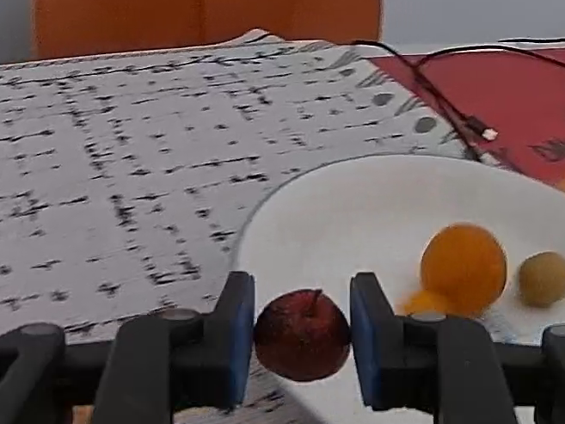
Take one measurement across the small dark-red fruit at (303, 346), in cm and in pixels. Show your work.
Actual size ≈ 2.0 cm
Edge pixels: (291, 291), (311, 382)
Size in pixels = sqrt((311 - 291)^2 + (382 - 291)^2) = 93 px
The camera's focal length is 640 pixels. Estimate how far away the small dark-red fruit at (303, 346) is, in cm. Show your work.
Depth = focal length * actual size / size in pixels = 640 * 2.0 / 93 = 13.8 cm
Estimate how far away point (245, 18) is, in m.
0.824
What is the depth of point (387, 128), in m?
0.444
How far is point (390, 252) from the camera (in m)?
0.307
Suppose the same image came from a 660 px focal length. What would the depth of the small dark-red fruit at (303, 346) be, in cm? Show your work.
Depth = focal length * actual size / size in pixels = 660 * 2.0 / 93 = 14.2 cm
